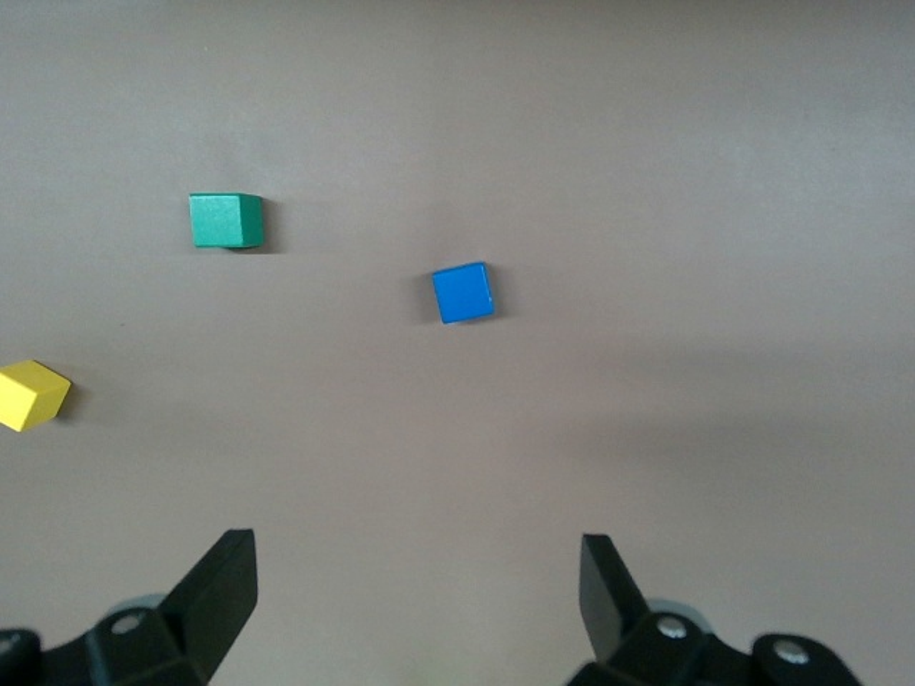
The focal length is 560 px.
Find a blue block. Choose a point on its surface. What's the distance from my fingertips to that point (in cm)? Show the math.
Where the fingertips would meet: at (424, 546), depth: about 16.4 cm
Blue block: at (465, 293), depth: about 51.7 cm
Forward = object depth - fingertip depth = 51.7 - 16.4 = 35.3 cm
Right of the fingertips: about 1.5 cm
Down from the fingertips: about -10.8 cm
Distance = sqrt(forward^2 + right^2 + down^2) = sqrt(35.3^2 + 1.5^2 + (-10.8)^2) = 36.9 cm
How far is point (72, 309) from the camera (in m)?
0.584
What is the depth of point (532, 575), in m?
0.626
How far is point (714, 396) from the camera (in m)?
0.578
